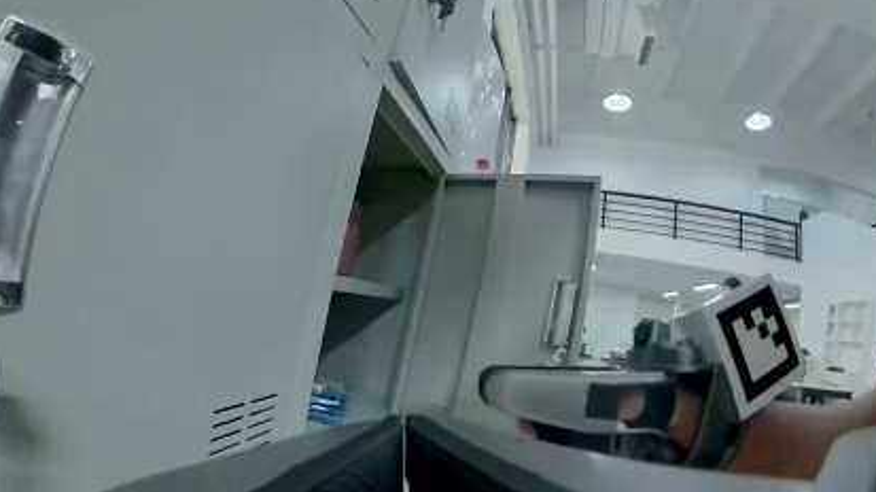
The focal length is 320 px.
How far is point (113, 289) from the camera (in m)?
0.124
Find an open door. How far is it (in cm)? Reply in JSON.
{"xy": [537, 287], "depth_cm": 43.8}
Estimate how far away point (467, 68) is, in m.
0.564
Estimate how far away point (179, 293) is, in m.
0.159
